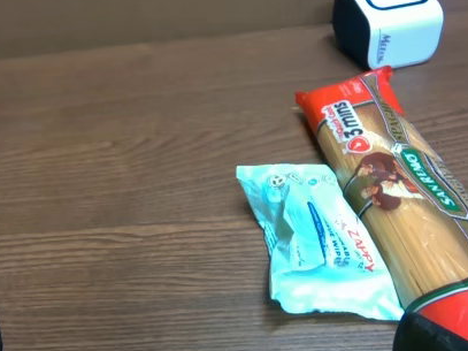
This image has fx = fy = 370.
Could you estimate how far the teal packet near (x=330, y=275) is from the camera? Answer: About 23.3 centimetres from the camera.
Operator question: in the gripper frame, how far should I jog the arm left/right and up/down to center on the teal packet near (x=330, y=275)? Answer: It's 8.8 centimetres right and 7.2 centimetres down.
